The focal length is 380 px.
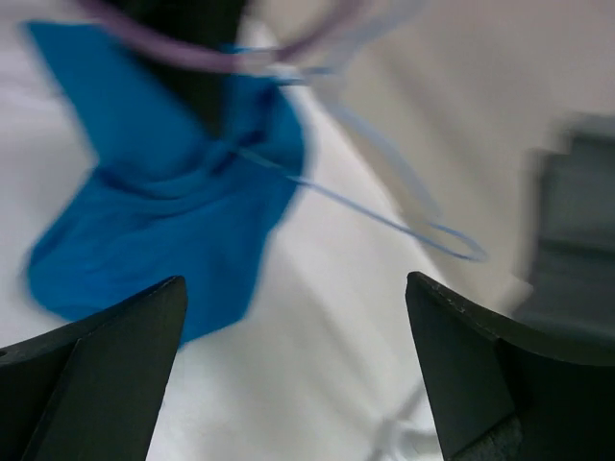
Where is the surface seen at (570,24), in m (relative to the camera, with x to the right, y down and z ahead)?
(0.327, -0.262, 0.470)

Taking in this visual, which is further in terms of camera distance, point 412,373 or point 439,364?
point 412,373

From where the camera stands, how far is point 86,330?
3.53 inches

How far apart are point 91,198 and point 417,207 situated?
52.0cm

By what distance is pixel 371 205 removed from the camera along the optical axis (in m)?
0.628

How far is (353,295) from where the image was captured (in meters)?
0.524

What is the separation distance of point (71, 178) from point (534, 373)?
1.491 ft

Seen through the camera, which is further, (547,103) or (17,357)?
(547,103)

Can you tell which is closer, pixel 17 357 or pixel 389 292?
pixel 17 357

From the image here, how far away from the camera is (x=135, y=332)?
10.5 centimetres

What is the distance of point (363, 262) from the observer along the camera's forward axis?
560 millimetres

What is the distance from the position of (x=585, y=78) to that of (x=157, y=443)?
637mm

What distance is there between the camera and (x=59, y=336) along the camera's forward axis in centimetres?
8.8

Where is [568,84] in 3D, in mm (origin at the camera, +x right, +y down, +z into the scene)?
(340, -195, 492)

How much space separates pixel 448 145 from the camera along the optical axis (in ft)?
2.080

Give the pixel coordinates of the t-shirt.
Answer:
(144,193)

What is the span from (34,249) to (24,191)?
68 mm

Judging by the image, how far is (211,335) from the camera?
40.3 cm
